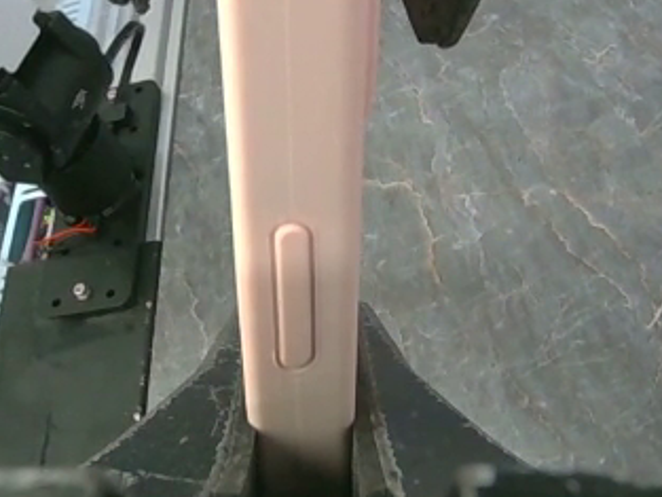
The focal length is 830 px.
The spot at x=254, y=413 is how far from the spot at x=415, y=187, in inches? approximately 17.5 in
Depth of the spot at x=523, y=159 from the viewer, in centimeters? approximately 51.5 cm
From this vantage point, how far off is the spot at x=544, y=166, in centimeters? approximately 50.9 cm
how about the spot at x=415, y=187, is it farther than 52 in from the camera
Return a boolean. false
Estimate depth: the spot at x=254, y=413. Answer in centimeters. approximately 9.2 cm
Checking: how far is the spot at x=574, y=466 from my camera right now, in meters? approximately 0.414 m
